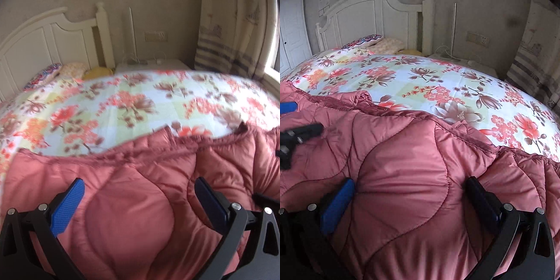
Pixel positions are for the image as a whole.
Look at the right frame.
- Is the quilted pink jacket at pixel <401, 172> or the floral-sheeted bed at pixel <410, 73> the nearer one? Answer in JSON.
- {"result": "quilted pink jacket"}
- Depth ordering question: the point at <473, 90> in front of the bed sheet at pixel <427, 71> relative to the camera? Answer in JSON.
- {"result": true}
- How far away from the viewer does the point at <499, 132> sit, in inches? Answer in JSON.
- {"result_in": 7.2}
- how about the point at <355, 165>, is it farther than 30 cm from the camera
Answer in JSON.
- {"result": false}
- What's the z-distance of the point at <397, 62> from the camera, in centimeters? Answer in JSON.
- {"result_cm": 34.7}
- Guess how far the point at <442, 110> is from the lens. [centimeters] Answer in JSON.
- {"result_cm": 20.7}
